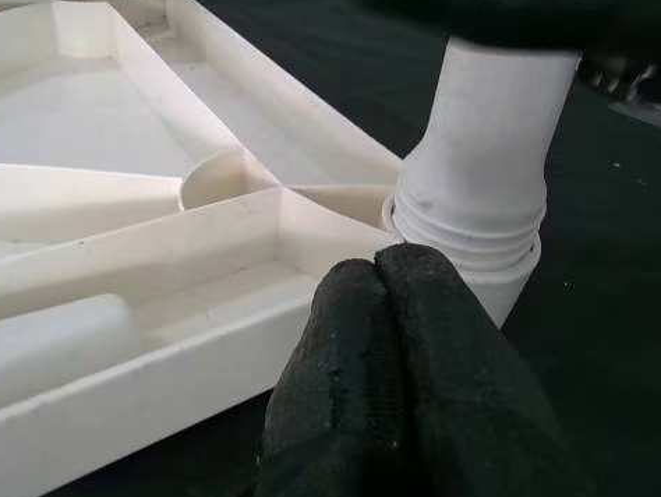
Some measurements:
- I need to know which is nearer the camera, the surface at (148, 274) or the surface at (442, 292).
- the surface at (442, 292)
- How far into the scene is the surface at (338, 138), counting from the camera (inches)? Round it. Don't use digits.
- ten inches
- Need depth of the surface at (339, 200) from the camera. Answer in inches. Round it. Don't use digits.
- eight inches
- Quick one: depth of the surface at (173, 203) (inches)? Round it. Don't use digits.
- eight inches
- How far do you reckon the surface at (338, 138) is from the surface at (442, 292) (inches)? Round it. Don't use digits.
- seven inches
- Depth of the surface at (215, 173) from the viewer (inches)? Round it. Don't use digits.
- eight inches
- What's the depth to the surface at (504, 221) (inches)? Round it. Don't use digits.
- seven inches
